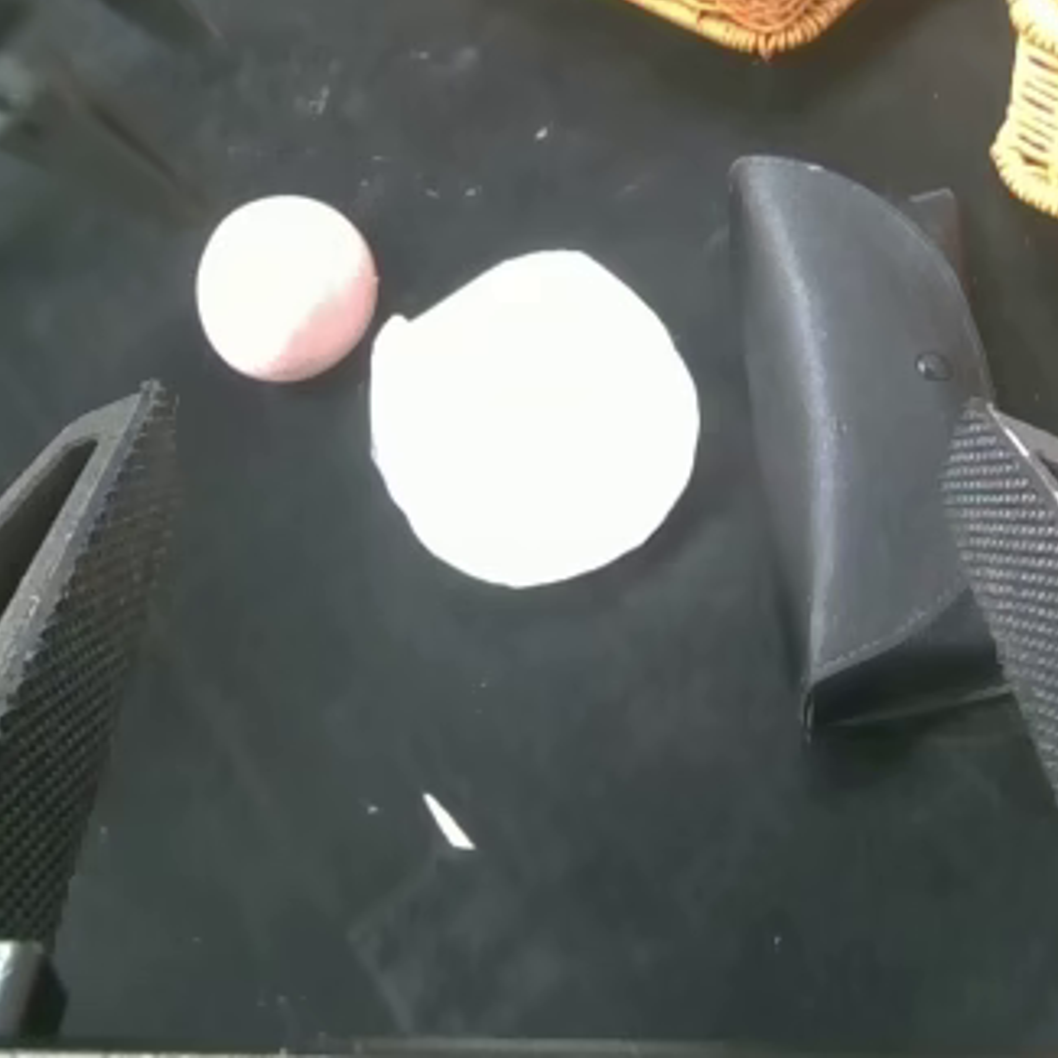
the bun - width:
6.6 cm
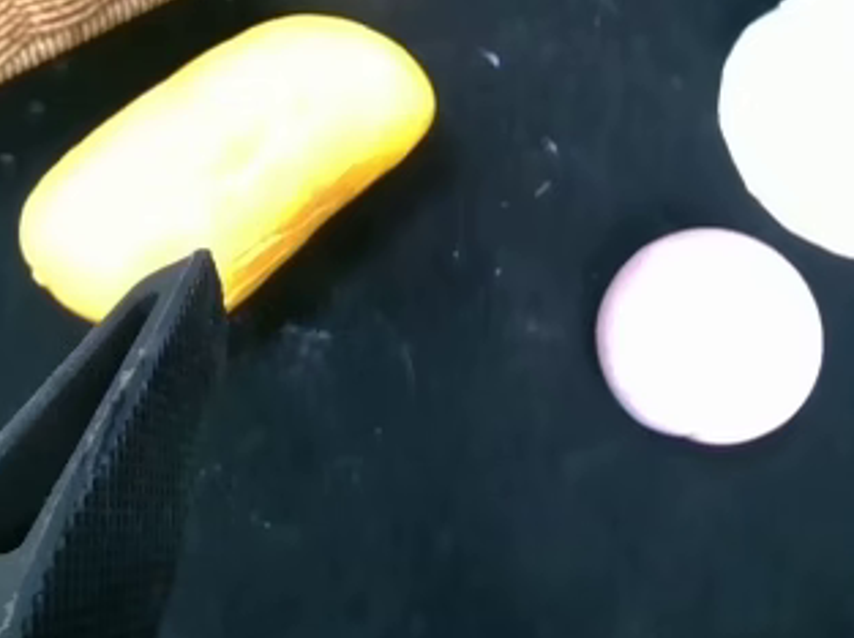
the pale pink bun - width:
7.0 cm
